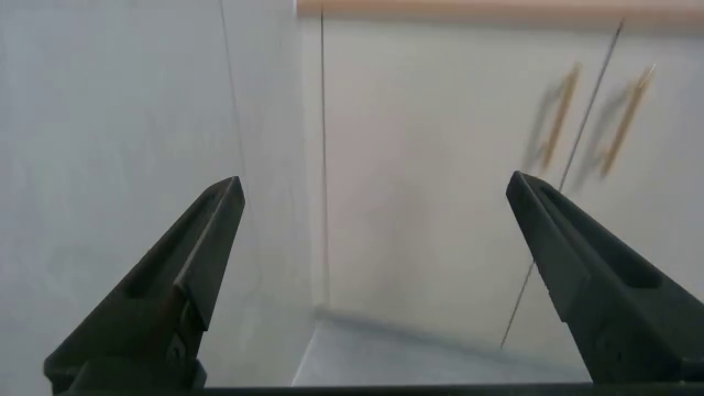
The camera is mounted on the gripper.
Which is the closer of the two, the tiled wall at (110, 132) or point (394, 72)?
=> the tiled wall at (110, 132)
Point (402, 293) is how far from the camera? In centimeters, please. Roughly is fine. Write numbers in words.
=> seventy-five centimetres
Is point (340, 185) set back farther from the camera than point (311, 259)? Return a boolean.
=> false
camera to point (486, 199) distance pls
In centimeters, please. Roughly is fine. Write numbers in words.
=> sixty centimetres
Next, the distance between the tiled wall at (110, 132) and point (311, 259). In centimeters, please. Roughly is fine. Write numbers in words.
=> fifty-four centimetres
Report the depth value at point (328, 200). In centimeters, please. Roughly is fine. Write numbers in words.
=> sixty-eight centimetres
